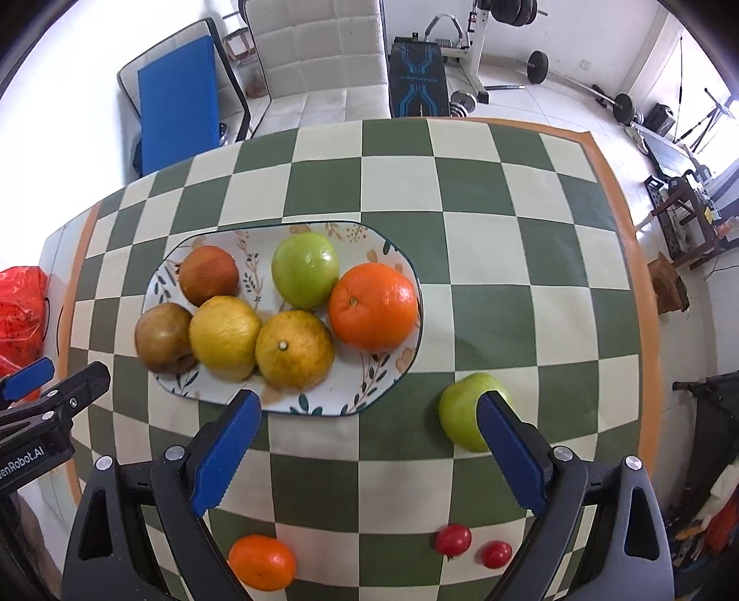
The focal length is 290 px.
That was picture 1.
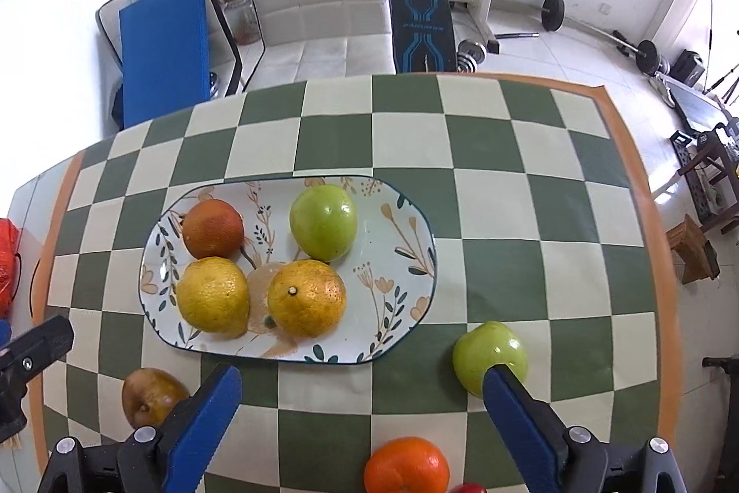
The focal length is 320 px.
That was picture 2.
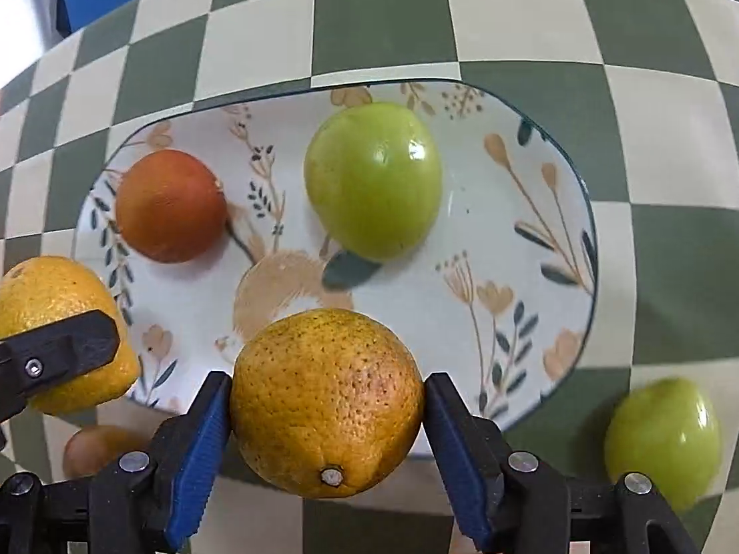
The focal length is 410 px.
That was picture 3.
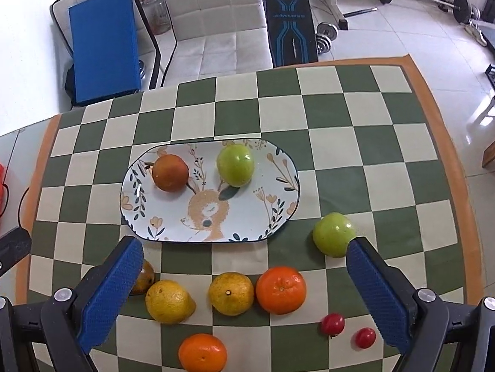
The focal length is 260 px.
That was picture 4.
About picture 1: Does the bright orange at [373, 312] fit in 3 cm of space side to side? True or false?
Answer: false
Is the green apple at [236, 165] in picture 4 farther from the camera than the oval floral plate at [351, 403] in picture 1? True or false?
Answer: true
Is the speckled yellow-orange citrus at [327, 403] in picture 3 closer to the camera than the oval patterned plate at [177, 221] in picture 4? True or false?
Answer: true
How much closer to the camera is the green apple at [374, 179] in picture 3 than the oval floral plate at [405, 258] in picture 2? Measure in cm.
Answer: 12.2
